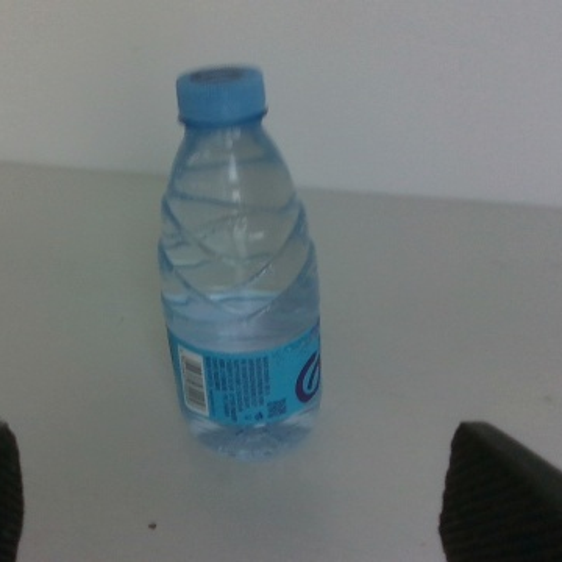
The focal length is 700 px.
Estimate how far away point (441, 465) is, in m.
0.297
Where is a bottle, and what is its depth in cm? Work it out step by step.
Location: (241, 281)
Edge pixels: (221, 67), (253, 455)
Apparent span = √((253 − 221)² + (455 − 67)²) = 389 px
True span ≈ 16.1 cm
Depth = focal length × true span ÷ apparent span = 700 × 16.1 ÷ 389 = 29.0 cm
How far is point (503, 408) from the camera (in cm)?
32.6
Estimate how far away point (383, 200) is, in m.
0.536
